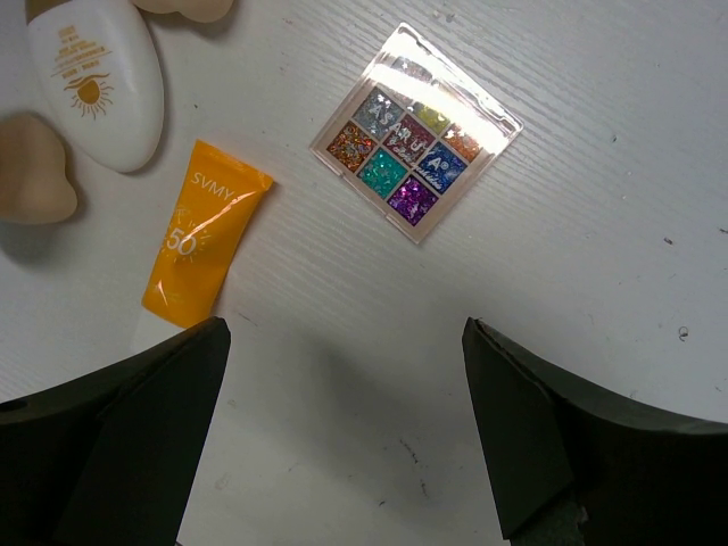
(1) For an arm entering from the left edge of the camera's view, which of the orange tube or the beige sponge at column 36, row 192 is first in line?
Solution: The beige sponge
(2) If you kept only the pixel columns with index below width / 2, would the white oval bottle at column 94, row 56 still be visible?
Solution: Yes
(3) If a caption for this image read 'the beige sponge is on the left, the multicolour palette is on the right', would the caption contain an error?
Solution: No
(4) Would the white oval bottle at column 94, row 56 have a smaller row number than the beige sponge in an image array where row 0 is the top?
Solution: Yes
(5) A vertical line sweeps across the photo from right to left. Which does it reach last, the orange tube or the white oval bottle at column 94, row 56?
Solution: The white oval bottle
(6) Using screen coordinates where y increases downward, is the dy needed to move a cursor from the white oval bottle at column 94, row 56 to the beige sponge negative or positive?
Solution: Positive
